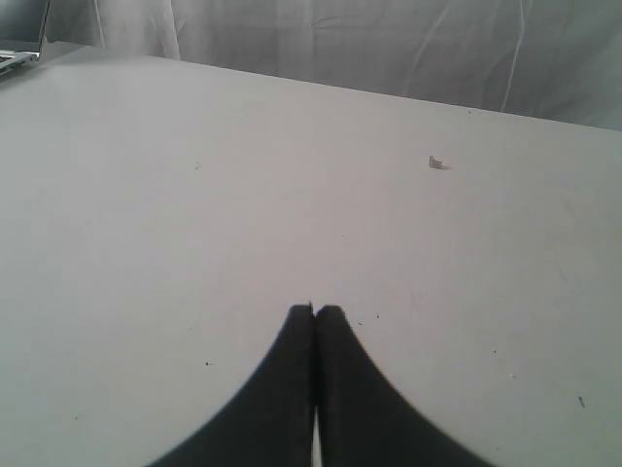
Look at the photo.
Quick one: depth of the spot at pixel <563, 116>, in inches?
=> 26.4 inches.
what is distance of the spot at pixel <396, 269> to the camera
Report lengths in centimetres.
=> 36.4 centimetres.
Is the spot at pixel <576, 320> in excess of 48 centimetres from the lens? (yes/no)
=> No.
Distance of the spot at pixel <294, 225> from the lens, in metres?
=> 0.401 metres.
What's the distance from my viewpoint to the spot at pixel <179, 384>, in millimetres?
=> 269 millimetres.
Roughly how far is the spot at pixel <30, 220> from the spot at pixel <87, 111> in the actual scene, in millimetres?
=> 227 millimetres.
